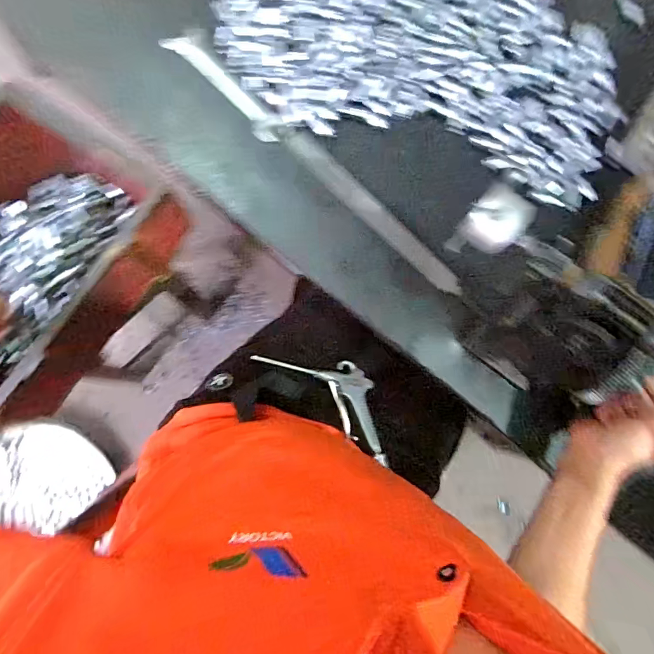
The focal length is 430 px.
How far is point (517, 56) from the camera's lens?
543mm

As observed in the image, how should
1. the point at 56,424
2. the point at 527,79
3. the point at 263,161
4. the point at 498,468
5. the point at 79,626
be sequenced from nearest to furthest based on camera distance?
the point at 79,626, the point at 263,161, the point at 527,79, the point at 56,424, the point at 498,468

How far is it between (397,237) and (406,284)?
56 millimetres

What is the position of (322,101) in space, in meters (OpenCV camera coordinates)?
(-0.005, -0.262, 0.496)

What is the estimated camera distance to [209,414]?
1.674ft

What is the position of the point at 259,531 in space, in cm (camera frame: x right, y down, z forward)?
(-3.8, 11.4, 23.9)

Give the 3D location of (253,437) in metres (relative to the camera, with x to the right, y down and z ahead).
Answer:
(-0.072, 0.107, 0.413)

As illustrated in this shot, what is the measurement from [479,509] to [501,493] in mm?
74

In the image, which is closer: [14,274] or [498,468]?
[14,274]

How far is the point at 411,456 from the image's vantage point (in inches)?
23.33

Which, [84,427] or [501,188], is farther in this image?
[84,427]

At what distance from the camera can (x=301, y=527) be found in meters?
0.24

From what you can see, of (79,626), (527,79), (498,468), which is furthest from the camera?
(498,468)

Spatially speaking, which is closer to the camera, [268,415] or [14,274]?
[268,415]

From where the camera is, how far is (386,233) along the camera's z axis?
488 millimetres

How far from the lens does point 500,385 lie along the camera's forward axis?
0.49 m

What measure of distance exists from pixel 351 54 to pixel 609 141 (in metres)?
0.35

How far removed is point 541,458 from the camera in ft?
1.59

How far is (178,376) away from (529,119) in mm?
865

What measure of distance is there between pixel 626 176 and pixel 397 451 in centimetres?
45.4

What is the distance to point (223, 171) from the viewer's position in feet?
1.63

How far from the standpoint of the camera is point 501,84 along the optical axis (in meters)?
0.54

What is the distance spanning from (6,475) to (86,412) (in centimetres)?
20.9
